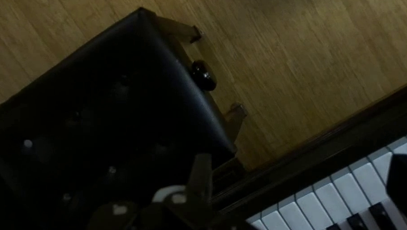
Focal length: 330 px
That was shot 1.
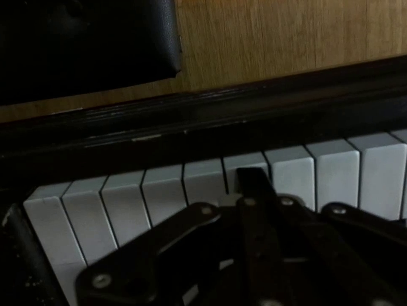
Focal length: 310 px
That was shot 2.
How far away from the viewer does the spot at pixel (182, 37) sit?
84.5 centimeters

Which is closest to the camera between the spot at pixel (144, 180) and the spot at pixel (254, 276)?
the spot at pixel (254, 276)

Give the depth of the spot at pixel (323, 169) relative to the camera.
16.9 centimeters

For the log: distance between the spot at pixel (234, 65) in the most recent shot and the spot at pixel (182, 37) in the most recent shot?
16.2 centimeters

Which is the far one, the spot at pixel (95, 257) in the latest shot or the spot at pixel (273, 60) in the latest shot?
the spot at pixel (273, 60) in the latest shot

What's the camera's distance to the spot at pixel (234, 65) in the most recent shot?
87.6 centimeters

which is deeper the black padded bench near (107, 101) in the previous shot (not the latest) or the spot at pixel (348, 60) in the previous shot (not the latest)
the spot at pixel (348, 60) in the previous shot (not the latest)

